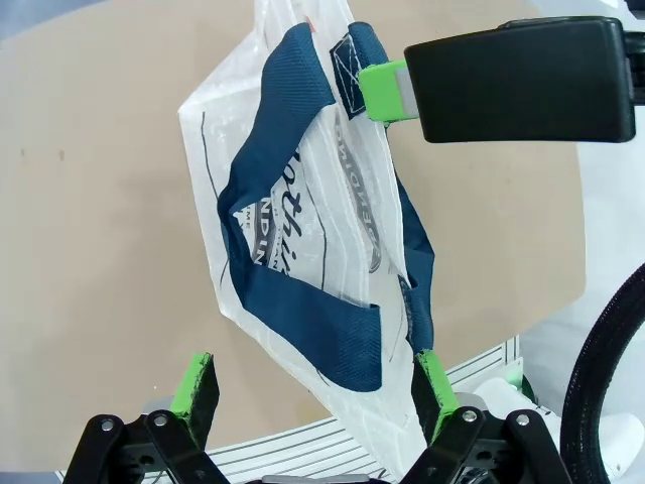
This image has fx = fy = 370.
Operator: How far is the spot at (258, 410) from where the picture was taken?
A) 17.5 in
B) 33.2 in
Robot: A
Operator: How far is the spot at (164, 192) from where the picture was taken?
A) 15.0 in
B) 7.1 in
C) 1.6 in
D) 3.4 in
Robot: A
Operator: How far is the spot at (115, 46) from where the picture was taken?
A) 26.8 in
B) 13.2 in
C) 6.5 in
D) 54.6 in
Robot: B
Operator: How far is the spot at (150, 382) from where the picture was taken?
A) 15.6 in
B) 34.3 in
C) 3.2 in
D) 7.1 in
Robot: A
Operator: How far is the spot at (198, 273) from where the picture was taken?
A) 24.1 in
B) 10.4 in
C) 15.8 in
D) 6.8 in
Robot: C
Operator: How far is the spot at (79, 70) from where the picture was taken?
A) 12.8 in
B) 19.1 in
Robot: A
